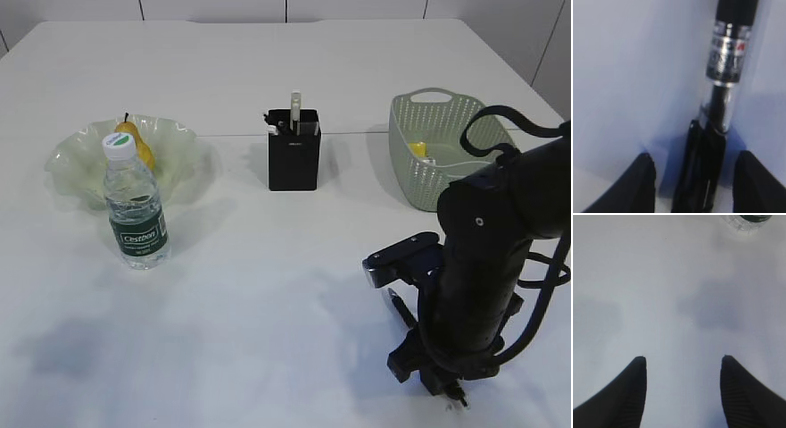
the black pen located at 734,33 side-to-side offset from the fingertips: 0.013 metres right
required vertical TCP shift to the black pen located at 734,33, wrist frame: 0.052 metres up
